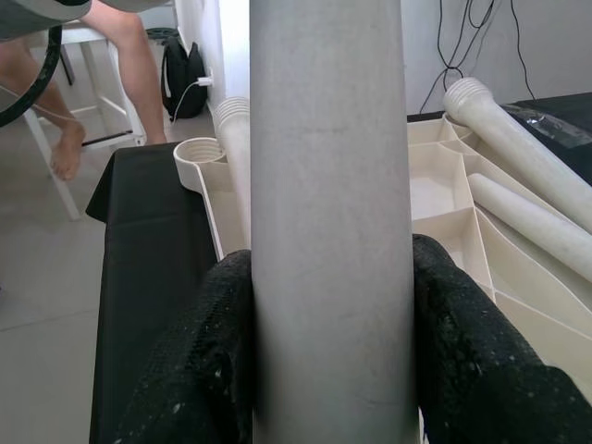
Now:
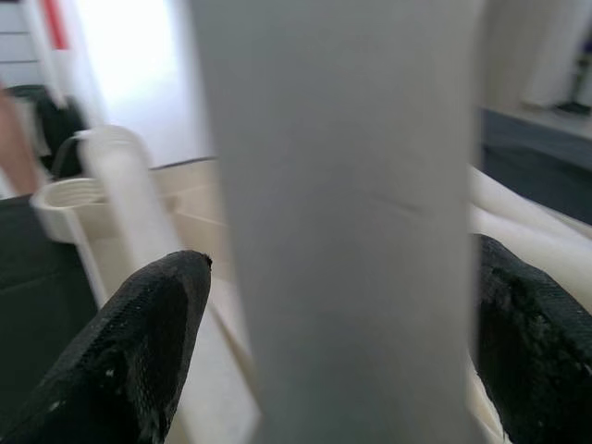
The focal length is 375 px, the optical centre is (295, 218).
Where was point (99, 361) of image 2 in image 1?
on the gripper
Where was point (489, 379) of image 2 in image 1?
on the gripper
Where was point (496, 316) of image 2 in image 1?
on the gripper
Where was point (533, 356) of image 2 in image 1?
on the gripper
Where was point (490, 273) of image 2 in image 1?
on the gripper
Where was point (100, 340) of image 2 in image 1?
on the gripper
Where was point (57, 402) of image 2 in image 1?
on the gripper
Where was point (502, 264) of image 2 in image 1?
on the gripper
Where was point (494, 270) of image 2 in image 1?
on the gripper
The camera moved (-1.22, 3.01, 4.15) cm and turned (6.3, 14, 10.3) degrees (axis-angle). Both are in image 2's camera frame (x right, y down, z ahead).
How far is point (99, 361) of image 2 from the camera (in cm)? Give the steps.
Match in image 1: it moves with the camera, so can't triangulate
Depth by eye ~ 5.8 cm
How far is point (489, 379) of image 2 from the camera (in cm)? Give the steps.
Match in image 1: it moves with the camera, so can't triangulate
Depth by eye ~ 7.7 cm
